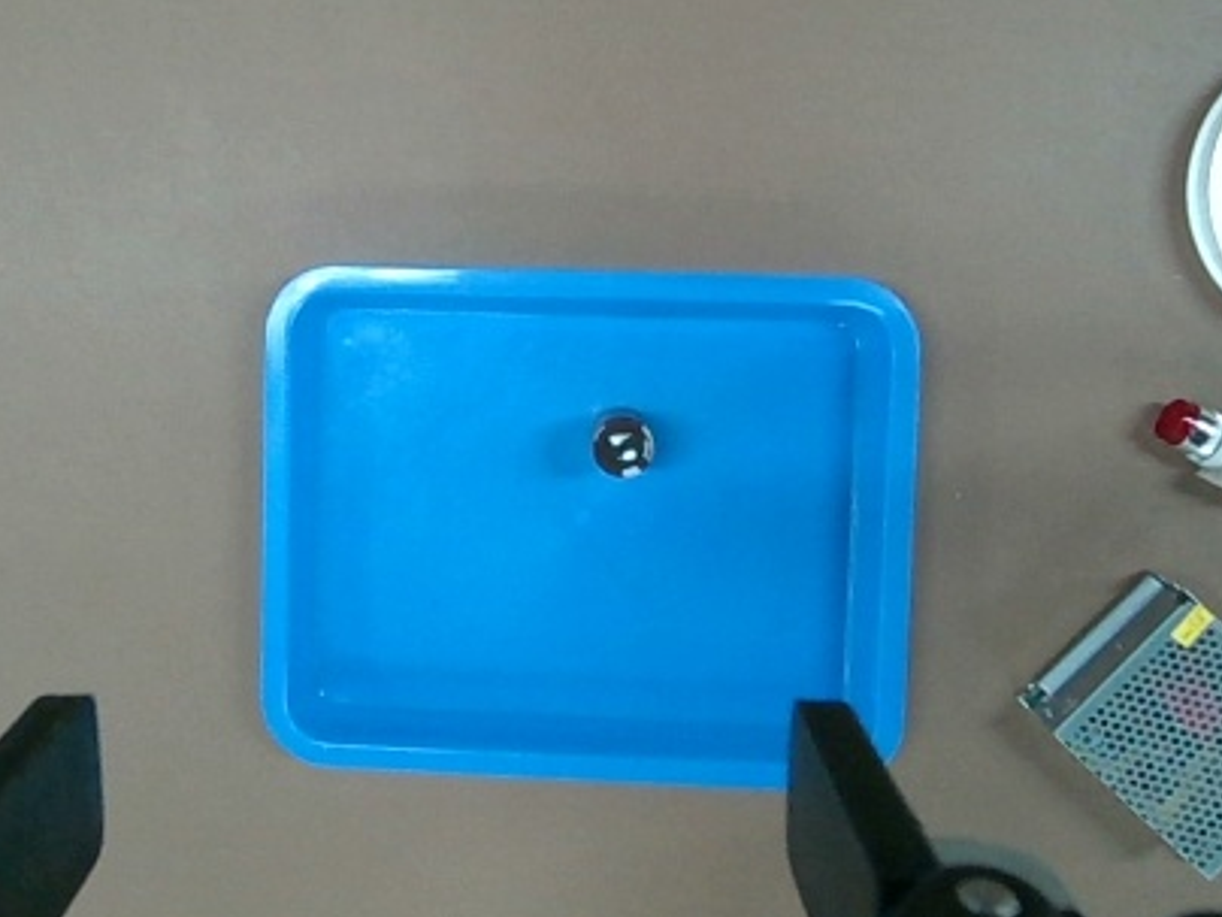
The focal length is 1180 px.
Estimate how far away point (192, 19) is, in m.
0.632
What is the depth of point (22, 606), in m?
0.650
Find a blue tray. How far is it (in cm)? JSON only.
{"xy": [491, 603], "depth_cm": 63.5}
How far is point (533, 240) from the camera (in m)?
0.627
